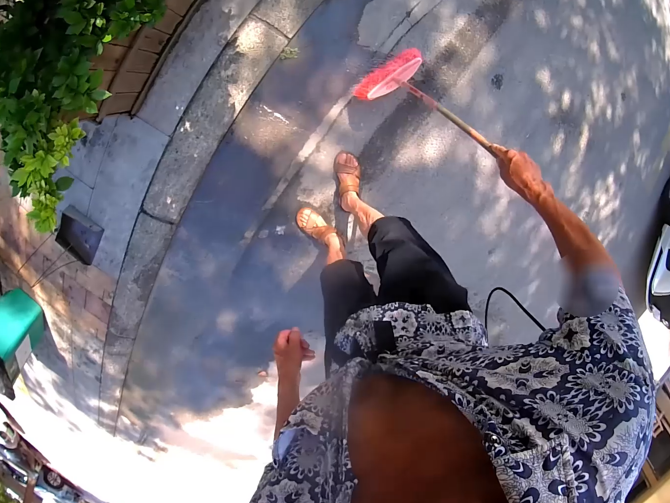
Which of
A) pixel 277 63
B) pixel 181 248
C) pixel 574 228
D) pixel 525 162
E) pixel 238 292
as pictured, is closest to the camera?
pixel 574 228

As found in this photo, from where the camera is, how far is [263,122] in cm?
119.7

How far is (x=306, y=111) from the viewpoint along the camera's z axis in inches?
46.37

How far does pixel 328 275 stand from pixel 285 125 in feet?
2.308

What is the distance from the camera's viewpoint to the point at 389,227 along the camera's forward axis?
88.0cm

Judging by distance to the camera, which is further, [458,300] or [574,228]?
[458,300]

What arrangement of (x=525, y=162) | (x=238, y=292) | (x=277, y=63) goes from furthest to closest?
1. (x=238, y=292)
2. (x=277, y=63)
3. (x=525, y=162)

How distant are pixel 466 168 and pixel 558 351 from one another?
1.338m

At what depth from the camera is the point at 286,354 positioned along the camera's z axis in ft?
2.080

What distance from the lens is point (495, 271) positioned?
163.6 cm

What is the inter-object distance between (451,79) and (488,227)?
81.2 cm

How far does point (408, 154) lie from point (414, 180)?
13.4 cm

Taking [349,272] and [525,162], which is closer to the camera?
[525,162]

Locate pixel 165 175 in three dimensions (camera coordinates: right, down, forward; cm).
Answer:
(-77.2, -33.5, 118.1)

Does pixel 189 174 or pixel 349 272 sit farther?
pixel 189 174

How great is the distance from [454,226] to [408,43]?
0.965m

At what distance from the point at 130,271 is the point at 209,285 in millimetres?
480

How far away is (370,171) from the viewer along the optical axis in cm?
134.0

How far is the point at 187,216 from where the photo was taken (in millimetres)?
1368

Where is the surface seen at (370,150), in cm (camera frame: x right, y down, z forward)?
(15.8, -44.6, 128.2)

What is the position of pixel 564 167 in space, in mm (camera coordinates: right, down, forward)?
(1389, -487, 1382)

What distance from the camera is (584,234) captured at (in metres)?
0.352

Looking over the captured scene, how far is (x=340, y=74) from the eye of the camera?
109.9cm
